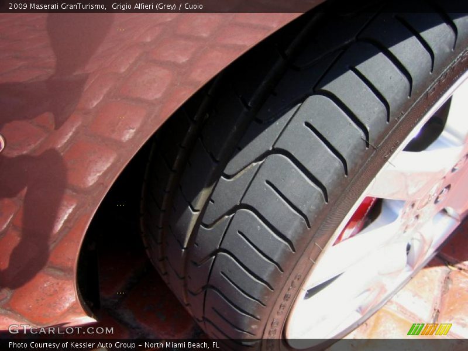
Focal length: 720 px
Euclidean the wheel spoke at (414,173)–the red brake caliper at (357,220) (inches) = 4.8
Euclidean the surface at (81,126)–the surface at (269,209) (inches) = 9.0
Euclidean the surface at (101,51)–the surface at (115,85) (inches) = 1.4
